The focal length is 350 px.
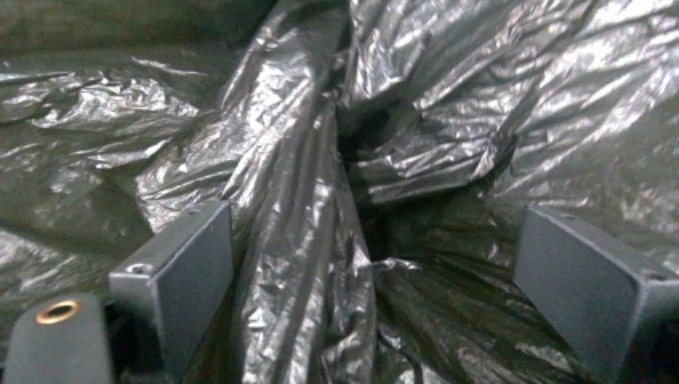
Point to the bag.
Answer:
[305,199]

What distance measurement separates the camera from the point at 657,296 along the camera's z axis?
6.0cm
